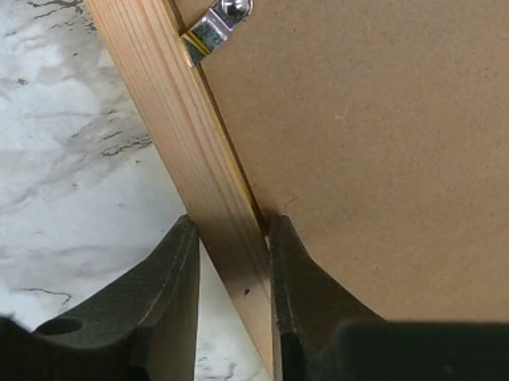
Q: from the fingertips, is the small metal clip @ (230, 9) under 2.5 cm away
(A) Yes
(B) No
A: B
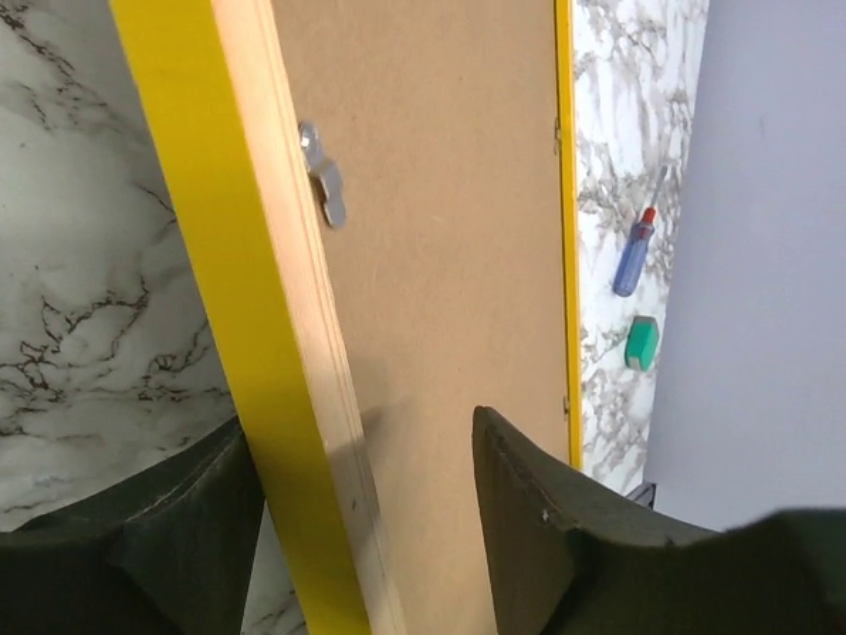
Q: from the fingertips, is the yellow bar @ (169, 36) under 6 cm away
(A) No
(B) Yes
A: A
